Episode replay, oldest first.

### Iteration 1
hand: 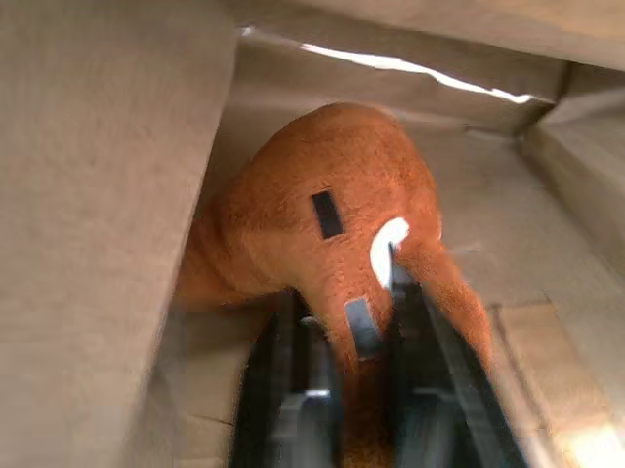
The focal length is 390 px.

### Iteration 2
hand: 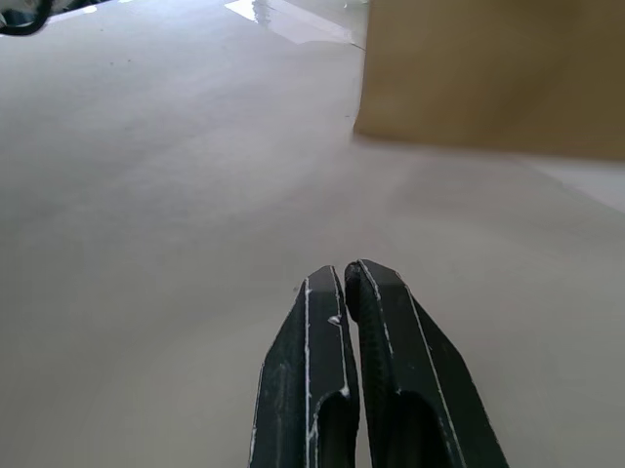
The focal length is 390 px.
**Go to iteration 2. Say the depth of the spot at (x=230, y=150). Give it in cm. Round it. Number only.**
25

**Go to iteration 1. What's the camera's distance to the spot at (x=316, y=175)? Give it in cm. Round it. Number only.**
9

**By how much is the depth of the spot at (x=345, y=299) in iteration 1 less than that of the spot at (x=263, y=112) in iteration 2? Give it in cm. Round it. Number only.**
21

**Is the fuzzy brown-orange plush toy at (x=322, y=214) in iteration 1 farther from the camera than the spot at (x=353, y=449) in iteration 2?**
Yep.

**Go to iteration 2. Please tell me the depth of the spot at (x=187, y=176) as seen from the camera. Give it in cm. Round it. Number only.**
24

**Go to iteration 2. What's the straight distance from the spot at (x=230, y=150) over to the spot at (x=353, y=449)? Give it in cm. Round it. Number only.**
22

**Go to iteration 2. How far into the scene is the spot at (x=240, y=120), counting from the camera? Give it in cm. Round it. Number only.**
28

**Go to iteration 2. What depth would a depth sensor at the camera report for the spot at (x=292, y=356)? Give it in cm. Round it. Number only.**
7

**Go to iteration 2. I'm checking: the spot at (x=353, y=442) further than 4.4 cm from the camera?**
Yep.

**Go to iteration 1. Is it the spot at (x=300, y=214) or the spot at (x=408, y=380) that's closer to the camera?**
spot at (x=408, y=380)

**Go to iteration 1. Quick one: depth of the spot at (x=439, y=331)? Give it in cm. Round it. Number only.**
8

